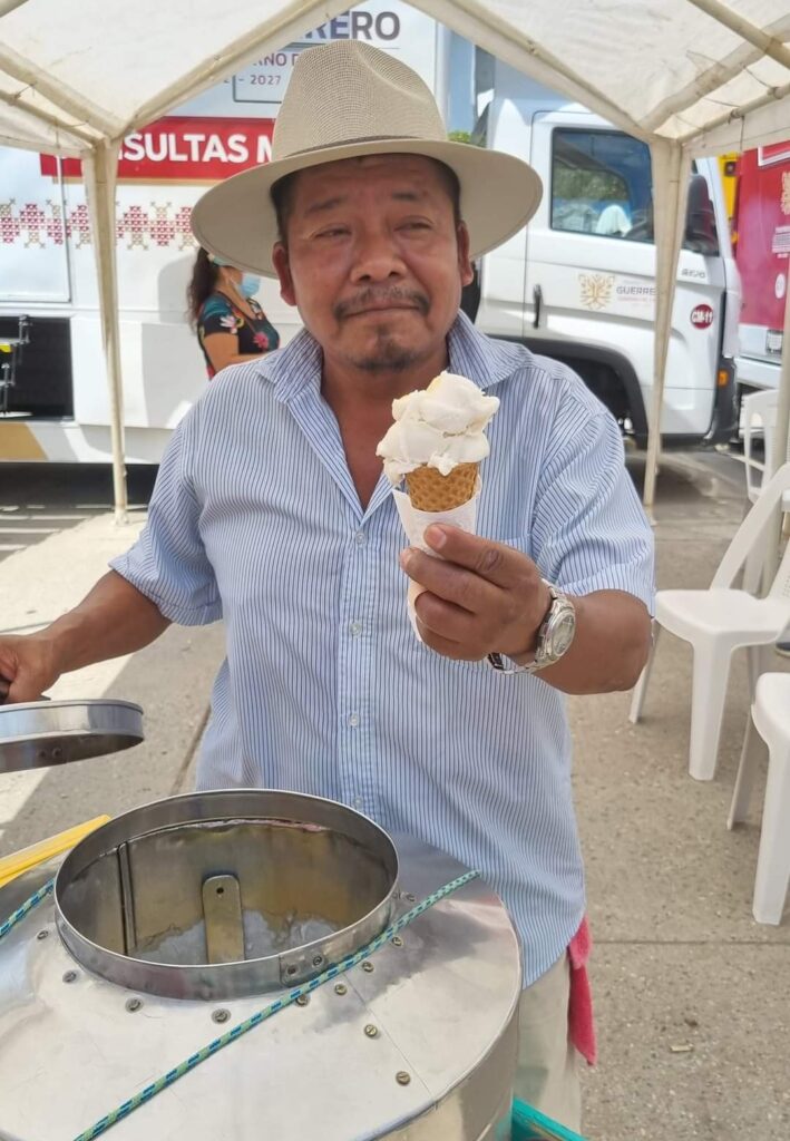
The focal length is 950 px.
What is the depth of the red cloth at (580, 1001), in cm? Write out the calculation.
Opposite edges: (581, 922), (588, 1066)
True span ≈ 22.3 cm
Span in the image = √((588 - 581)² + (1066 - 922)²) = 144 px
Distance from the camera = focal length × true span / span in the image = 950 × 22.3 / 144 = 147.1 cm
